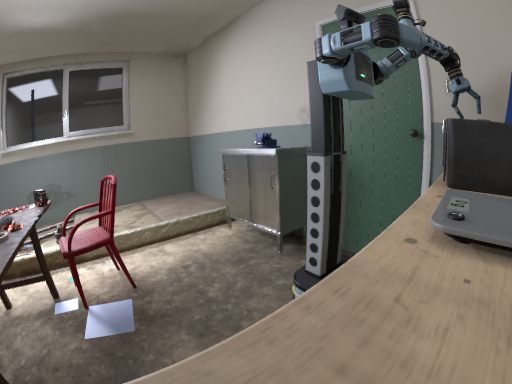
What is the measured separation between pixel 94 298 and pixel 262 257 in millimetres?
1398

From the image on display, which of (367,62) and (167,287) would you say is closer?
(367,62)

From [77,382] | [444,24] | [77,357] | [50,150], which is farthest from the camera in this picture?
[50,150]

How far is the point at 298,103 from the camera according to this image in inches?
82.03

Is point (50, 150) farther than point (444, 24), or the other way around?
point (50, 150)

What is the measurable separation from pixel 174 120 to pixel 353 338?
13.483ft

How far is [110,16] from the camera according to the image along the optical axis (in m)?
1.849

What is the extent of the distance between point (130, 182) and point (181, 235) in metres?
1.604

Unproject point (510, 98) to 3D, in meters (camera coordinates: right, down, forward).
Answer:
(0.767, -0.282, 0.385)

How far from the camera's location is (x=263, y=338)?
0.303 feet

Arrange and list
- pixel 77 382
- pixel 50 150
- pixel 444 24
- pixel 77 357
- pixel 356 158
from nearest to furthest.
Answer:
1. pixel 77 382
2. pixel 77 357
3. pixel 444 24
4. pixel 356 158
5. pixel 50 150

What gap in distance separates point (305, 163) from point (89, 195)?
3102 millimetres

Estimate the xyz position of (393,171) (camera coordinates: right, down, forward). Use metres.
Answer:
(0.990, -0.148, 1.528)

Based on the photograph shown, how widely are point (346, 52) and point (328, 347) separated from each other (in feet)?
2.879

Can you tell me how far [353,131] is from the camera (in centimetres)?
172.3

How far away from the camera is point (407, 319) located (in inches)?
3.49

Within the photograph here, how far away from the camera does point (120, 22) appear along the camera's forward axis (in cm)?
205.2

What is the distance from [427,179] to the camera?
1.321 metres

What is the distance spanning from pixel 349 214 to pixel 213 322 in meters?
1.347

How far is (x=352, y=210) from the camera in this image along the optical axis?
1.861 meters

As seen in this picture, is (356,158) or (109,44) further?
(109,44)

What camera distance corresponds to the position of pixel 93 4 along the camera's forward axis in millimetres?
1506

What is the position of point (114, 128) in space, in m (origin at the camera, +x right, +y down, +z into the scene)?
(-2.184, -0.980, 3.171)
